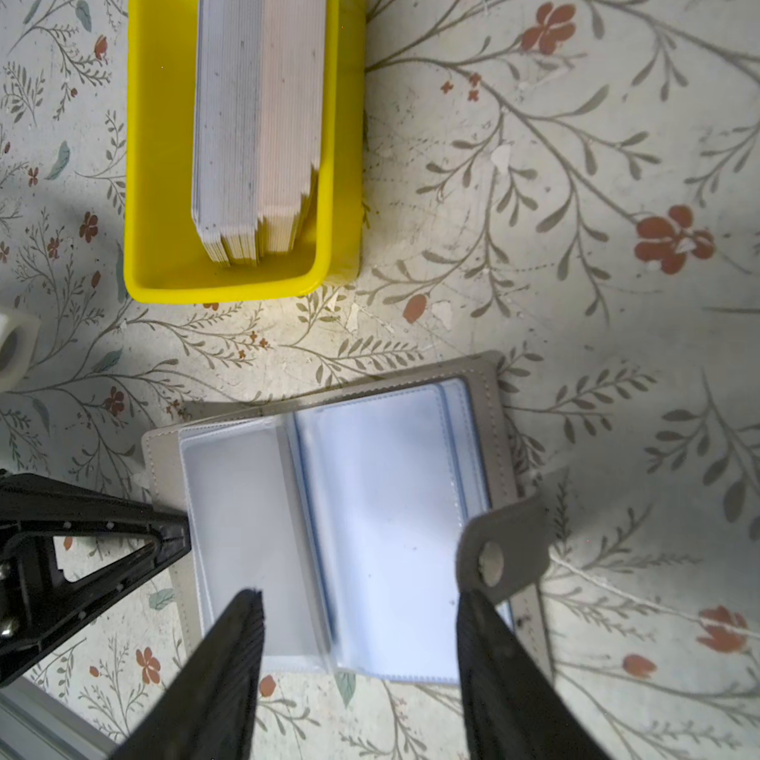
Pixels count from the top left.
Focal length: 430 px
Lateral offset direction of the yellow tray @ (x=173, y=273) relative to the TCP: left or right? Left
Up or down from the gripper's aim in the wrist cam: how far to the yellow tray? Up: 42 millimeters
Tell me the along-axis distance from the gripper's tips to the yellow tray. Around 115 millimeters
